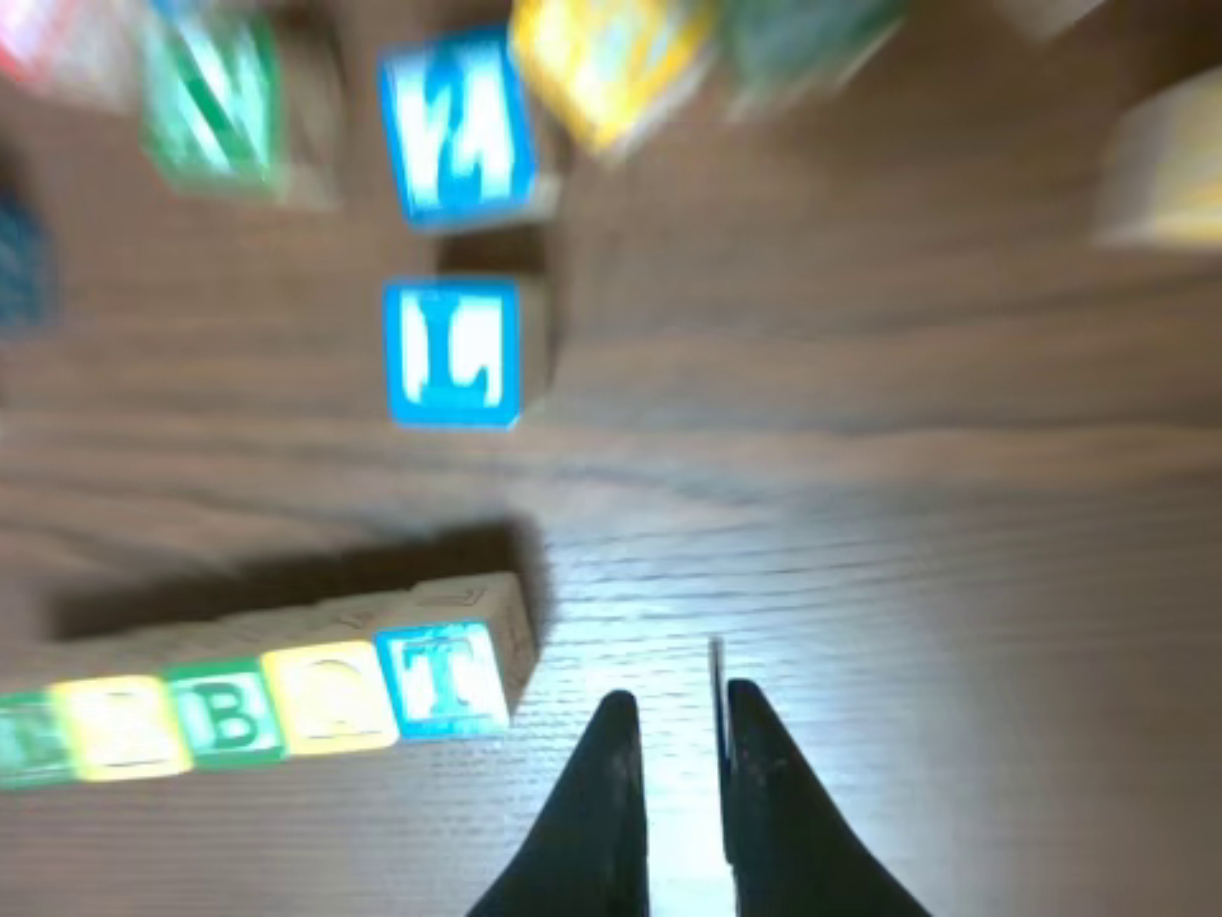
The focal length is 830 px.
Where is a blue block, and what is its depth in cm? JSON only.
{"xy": [439, 658], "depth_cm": 20.5}
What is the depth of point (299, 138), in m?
0.185
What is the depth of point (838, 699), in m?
0.231
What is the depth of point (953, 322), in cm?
20.4
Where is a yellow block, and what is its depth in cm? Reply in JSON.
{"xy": [337, 714], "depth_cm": 21.2}
